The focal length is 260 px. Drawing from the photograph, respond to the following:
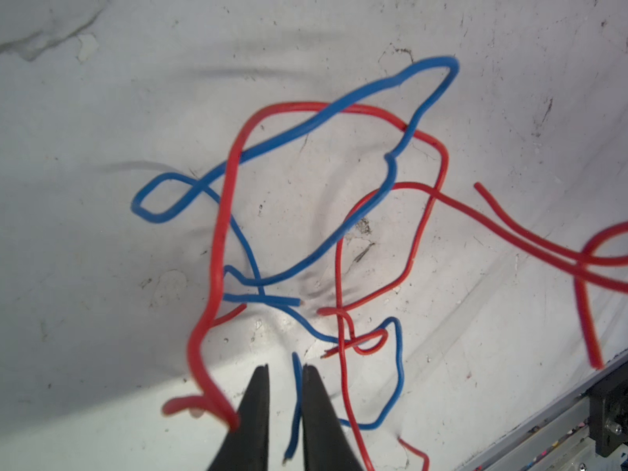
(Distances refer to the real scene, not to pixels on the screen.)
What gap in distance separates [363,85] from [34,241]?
0.162 meters

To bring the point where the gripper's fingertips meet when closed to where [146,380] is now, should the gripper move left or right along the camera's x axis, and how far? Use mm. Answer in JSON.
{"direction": "left", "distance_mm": 63}

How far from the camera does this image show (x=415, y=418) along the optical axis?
0.608ft

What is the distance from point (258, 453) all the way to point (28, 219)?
0.110 metres

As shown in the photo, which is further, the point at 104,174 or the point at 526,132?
the point at 526,132

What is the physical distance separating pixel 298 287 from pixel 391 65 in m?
0.126

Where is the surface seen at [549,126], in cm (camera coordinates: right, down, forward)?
(18.0, -7.9, 22.3)

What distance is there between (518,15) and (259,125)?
0.671ft

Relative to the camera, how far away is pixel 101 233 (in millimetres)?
98

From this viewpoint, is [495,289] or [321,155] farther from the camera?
[495,289]

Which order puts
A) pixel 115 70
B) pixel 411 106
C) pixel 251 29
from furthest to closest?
pixel 411 106, pixel 251 29, pixel 115 70

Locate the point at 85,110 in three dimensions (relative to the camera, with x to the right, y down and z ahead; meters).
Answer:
(-0.088, -0.045, 0.093)

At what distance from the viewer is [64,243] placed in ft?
0.305

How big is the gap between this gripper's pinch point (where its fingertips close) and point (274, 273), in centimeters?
5.1

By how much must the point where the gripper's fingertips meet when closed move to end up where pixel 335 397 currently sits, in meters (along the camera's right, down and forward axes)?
(0.022, 0.037, 0.061)

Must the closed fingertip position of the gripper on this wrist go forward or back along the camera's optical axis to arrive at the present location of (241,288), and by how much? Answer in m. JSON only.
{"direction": "forward", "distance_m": 0.031}

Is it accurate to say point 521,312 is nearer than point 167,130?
No

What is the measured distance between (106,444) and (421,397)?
0.179 meters

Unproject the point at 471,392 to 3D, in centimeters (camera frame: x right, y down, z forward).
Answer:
(11.4, 10.8, 20.9)

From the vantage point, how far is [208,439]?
0.124 metres

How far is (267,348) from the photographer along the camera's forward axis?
0.134m

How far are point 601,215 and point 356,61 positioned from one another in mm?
279

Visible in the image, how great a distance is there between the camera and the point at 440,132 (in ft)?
0.570

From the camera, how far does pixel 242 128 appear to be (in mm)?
119

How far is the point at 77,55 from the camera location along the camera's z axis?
3.55 inches

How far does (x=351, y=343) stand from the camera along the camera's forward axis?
15.7 cm

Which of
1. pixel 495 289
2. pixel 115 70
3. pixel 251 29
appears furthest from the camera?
pixel 495 289
